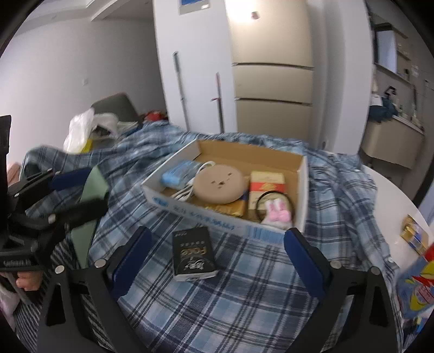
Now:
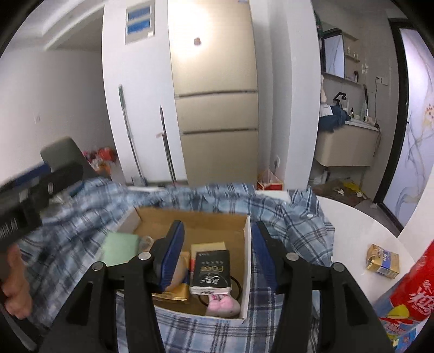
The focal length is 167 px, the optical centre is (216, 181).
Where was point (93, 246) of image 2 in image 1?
[146, 171]
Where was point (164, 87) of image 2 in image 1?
[220, 56]
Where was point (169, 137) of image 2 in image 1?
[223, 102]
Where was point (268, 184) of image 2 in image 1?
hidden
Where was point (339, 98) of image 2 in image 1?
[389, 92]
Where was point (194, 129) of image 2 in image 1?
[250, 96]
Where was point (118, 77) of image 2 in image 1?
[173, 44]
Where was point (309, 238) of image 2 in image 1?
[356, 183]
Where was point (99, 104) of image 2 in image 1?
[150, 70]
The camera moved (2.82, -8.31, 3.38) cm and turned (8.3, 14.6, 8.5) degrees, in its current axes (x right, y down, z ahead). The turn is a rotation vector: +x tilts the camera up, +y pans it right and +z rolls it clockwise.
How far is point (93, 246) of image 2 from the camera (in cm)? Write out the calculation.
In image 1: (146, 171)
Lens distortion: too large to triangulate
Depth ≈ 26.5 cm
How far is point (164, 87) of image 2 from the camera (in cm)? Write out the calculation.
In image 1: (220, 56)
Lens distortion: too large to triangulate
Depth ≈ 131.3 cm
